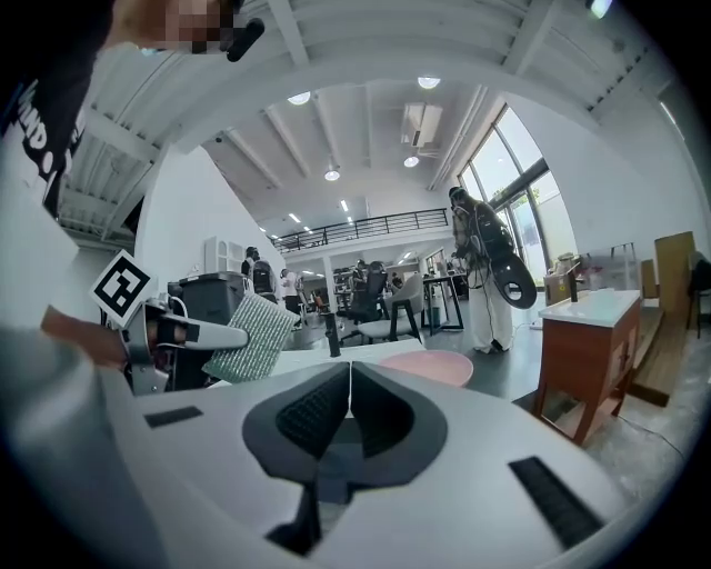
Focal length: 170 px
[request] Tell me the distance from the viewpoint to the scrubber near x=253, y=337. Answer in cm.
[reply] The distance between the lens and the scrubber near x=253, y=337 is 19.7 centimetres.
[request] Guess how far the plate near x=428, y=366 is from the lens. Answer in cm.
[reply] The camera is separated from the plate near x=428, y=366 by 40.5 centimetres.
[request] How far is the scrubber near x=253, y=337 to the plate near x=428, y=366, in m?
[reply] Between the scrubber near x=253, y=337 and the plate near x=428, y=366, the distance is 0.425 metres.
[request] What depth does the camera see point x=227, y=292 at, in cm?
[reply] The camera sees point x=227, y=292 at a depth of 119.7 centimetres.
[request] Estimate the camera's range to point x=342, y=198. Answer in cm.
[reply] The depth of point x=342, y=198 is 597.6 centimetres.
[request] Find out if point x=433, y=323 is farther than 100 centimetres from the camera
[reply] yes
